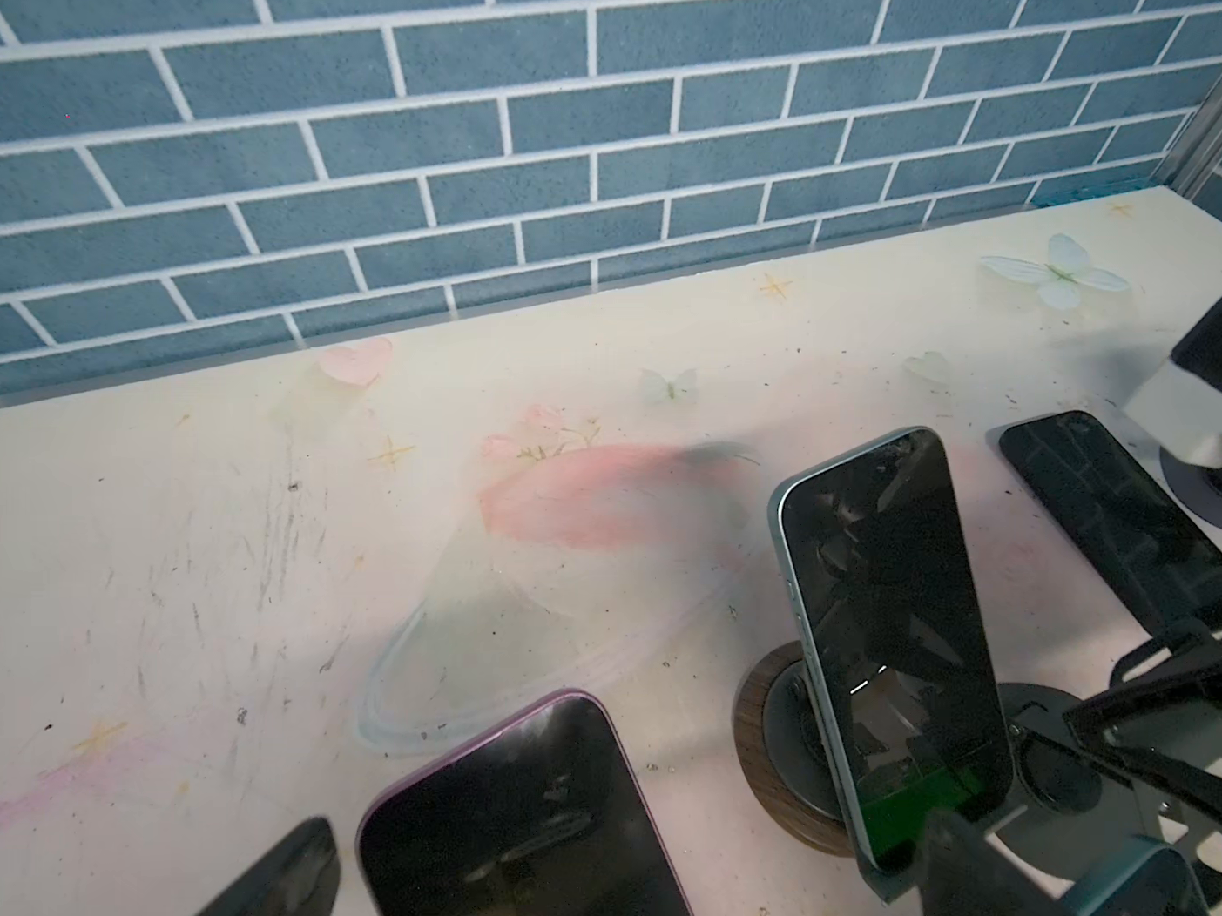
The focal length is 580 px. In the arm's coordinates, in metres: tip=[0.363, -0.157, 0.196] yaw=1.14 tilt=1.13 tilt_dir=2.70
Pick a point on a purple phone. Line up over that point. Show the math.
Purple phone: pixel (523, 842)
Spot straight below the gripper: (607, 903)
Gap right in the picture ≈ -0.022 m
Gap up in the picture ≈ 0.013 m
Picture right, in the arm's axes = (cos(yaw), sin(yaw)) = (cos(1.14), sin(1.14)) = (0.418, 0.909)
Picture up, in the arm's axes = (-sin(yaw), cos(yaw)) = (-0.909, 0.418)
Move = gap right · picture right + gap up · picture up = -0.022 · (0.418, 0.909) + 0.013 · (-0.909, 0.418) = (-0.021, -0.015) m
Goal = tip + move = (0.363, -0.157) + (-0.021, -0.015) = (0.342, -0.172) m
Length of the move = √((-0.021)² + (-0.015)²) = 0.026 m
Already lined up (within 0.02 m)? 0.026 ≥ 0.02, so no
